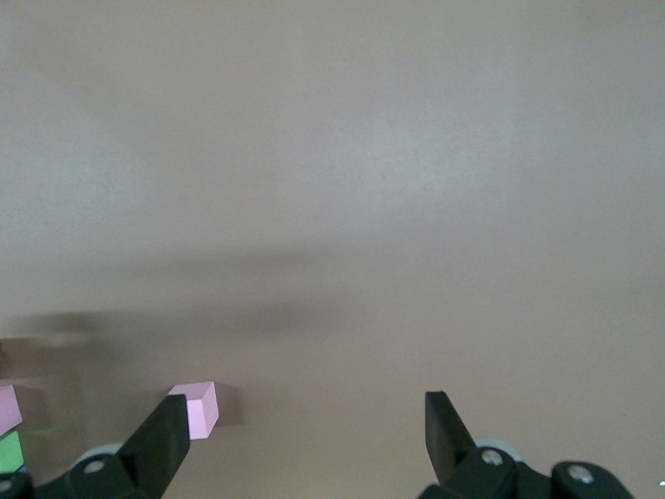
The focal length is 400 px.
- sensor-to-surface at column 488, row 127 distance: 568mm.
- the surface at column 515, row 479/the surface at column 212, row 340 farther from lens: The surface at column 212, row 340.
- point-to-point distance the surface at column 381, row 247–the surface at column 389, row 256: 17mm.
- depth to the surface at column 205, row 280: 607mm.
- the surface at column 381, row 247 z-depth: 595mm.
